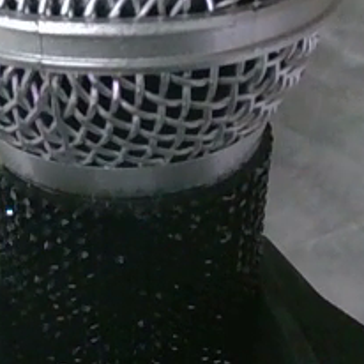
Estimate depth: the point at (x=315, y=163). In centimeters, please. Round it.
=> Looks like 15 centimeters.
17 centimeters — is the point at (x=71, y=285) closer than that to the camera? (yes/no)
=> Yes
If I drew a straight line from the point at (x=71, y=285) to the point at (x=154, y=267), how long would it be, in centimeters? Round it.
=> Around 1 centimeter, point to point.
